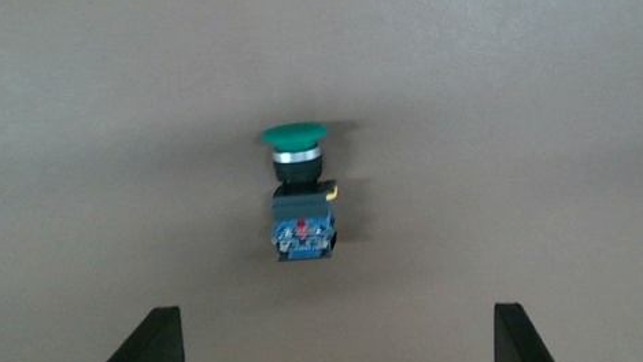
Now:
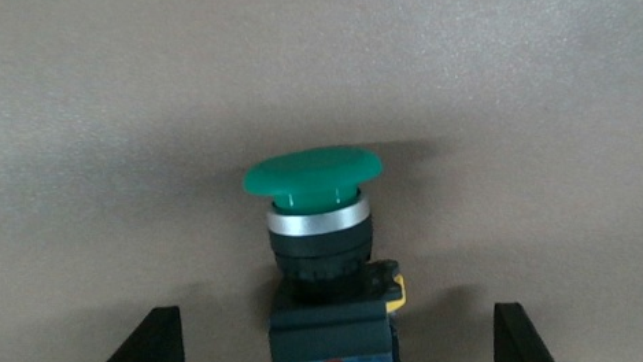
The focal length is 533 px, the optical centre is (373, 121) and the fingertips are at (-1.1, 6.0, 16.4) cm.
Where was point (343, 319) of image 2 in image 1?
[306, 202]
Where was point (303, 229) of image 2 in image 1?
[289, 159]
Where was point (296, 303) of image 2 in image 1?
[284, 193]
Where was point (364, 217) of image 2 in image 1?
[318, 154]
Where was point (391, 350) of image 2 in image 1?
[329, 216]
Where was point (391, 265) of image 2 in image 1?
[331, 181]
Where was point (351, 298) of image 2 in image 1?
[310, 192]
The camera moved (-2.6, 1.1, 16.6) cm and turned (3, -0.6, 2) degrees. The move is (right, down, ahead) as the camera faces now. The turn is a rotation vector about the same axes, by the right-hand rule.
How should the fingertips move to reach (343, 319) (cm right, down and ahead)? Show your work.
Match in image 1: (306, 202)
Lens distortion: small
Corrected for the turn = (306, 202) rotated by (-3, 0.6, -2) degrees = (314, 233)
Disparity in y = 233 - 319 = -86 px
Pixels from centre = 233 - 121 = 112 px
Depth = (focal length * move down - pixels from centre * move ahead) / disparity = (533 * 1.1 - 112 * 16.6) / (-86) = (586.3 - 1859.2) / (-86) = -1272.9 / (-86) = 14.8 cm
Right of the camera = (x - centre x) * depth / focal length = (343 - 373) * 14.8 / 533 = -0.8 cm
Down from the camera = (y - centre y) * depth / focal length = (319 - 121) * 14.8 / 533 = 5.5 cm
Offset = (right, down, depth) - fingertips = (-0.8, 5.5, 14.8) - (-1.1, 6.0, 16.4) = (0.3, -0.5, -1.6) cm
Would the fingertips close on that exact spot? yes
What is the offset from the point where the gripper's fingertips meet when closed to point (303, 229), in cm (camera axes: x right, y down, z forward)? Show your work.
Match in image 1: (289, 159)
Lens distortion: small
Corrected for the turn = (289, 159) rotated by (-3, 0.6, -2) degrees = (296, 190)
Disparity in y = 190 - 229 = -39 px
Pixels from centre = 190 - 121 = 69 px
Depth = (focal length * move down - pixels from centre * move ahead) / disparity = (533 * 1.1 - 69 * 16.6) / (-39) = (586.3 - 1145.4) / (-39) = -559.1 / (-39) = 14.3 cm
Right of the camera = (x - centre x) * depth / focal length = (303 - 373) * 14.3 / 533 = -1.9 cm
Down from the camera = (y - centre y) * depth / focal length = (229 - 121) * 14.3 / 533 = 2.9 cm
Offset = (right, down, depth) - fingertips = (-1.9, 2.9, 14.3) - (-1.1, 6.0, 16.4) = (-0.8, -3.1, -2.1) cm
Would the fingertips close on that exact spot? no
